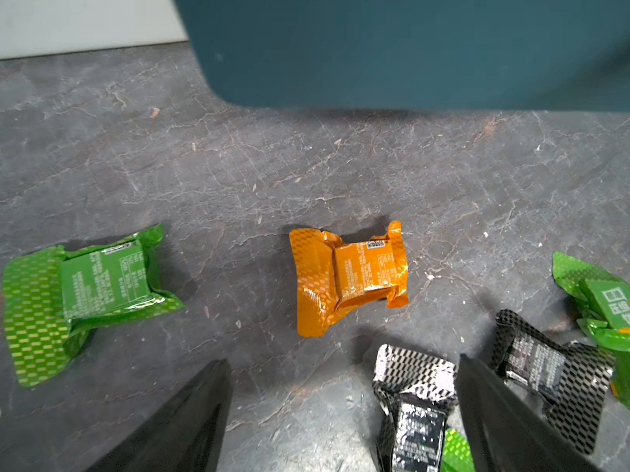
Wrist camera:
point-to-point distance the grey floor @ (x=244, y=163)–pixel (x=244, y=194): 0.024 m
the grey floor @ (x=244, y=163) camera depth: 0.207 m
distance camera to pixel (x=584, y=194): 0.230 m
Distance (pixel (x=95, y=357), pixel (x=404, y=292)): 0.196 m
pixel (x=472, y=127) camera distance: 0.235 m
